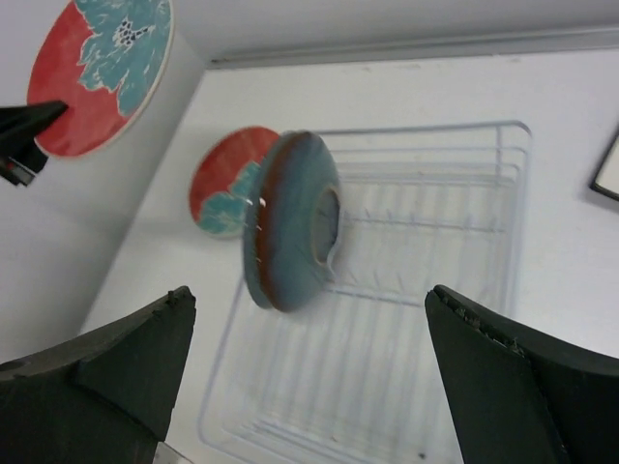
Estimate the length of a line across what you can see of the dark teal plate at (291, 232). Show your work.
Physical size ~ 19.7 cm
Opposite edges: (282, 310), (303, 132)
Size in the image = sqrt((303 - 282)**2 + (310 - 132)**2) = 179 px
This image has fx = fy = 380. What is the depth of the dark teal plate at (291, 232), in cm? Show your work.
Depth = focal length * physical size / size in the image = 380 * 19.7 / 179 = 41.8 cm
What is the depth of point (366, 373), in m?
0.472
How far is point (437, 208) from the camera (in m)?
0.510
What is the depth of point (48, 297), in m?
0.732
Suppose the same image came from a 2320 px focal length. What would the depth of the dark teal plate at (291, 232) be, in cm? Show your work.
Depth = focal length * physical size / size in the image = 2320 * 19.7 / 179 = 255.3 cm
